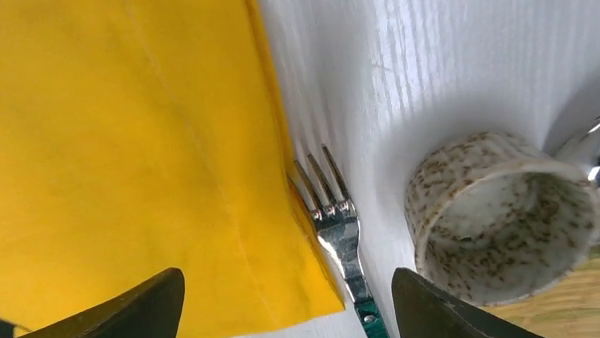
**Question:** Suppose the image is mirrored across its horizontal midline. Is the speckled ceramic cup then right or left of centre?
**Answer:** Right

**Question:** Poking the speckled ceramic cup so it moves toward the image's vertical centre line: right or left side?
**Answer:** Right

